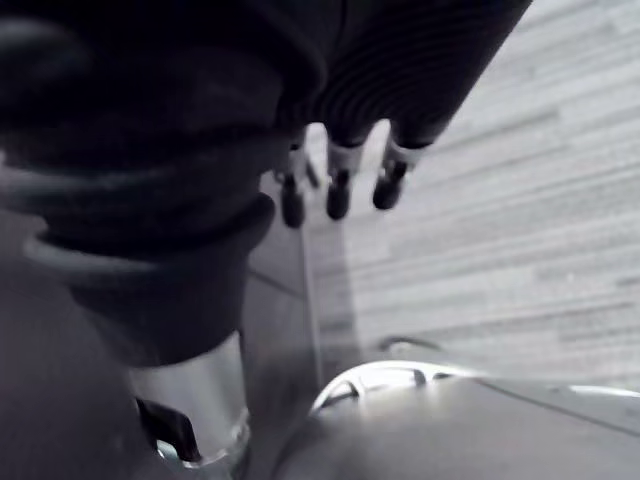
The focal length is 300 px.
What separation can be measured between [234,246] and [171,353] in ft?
0.10

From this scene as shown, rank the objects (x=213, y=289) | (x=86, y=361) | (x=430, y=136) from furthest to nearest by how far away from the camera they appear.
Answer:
(x=86, y=361)
(x=430, y=136)
(x=213, y=289)

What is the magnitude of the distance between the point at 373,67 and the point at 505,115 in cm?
69.3

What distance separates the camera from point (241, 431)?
9.0 cm

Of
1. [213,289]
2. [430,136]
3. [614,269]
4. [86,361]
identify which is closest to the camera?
[213,289]

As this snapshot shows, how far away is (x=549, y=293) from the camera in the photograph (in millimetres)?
516

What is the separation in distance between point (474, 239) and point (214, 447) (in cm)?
60.5

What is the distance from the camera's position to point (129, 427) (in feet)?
0.49

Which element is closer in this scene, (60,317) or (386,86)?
(386,86)

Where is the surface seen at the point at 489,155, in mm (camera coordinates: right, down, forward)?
(354, -192, 605)

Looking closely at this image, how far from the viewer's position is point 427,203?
625 mm

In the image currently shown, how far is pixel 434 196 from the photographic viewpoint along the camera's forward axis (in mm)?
622

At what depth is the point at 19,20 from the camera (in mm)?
35

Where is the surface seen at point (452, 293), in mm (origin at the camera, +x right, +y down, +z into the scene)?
(265, 79, 571)

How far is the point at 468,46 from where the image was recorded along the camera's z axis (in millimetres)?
71

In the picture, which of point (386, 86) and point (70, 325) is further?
point (70, 325)

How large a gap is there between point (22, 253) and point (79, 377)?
0.06 metres

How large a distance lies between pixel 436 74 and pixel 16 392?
0.583ft

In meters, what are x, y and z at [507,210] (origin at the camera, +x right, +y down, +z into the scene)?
(0.369, -0.077, 0.572)

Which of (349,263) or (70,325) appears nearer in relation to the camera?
(70,325)

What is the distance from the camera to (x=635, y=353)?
454 mm

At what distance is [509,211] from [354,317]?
1.177 ft

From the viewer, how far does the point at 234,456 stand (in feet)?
0.29
